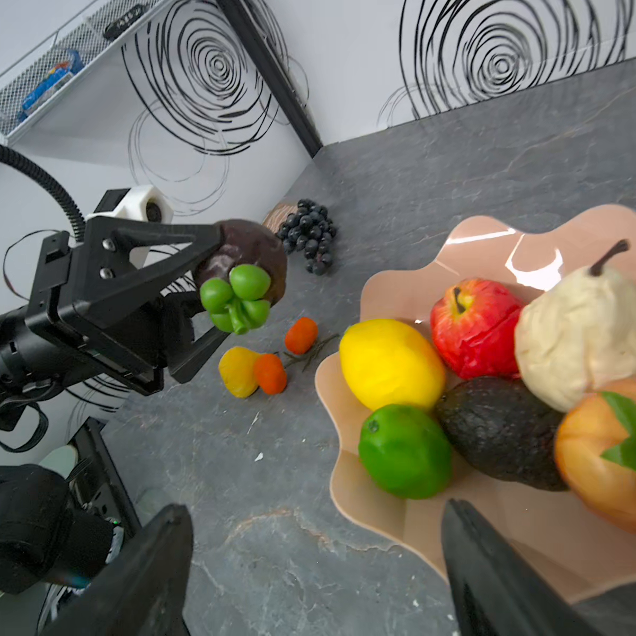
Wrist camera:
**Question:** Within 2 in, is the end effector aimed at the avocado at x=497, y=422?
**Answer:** no

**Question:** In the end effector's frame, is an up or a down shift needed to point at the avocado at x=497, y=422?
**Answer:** down

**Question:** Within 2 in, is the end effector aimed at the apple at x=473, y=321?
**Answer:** no

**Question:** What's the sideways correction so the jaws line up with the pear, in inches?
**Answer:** right 5

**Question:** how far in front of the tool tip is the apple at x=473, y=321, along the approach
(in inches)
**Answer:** 6

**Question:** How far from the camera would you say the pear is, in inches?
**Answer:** 7

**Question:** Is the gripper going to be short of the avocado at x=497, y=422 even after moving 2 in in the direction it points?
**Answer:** yes

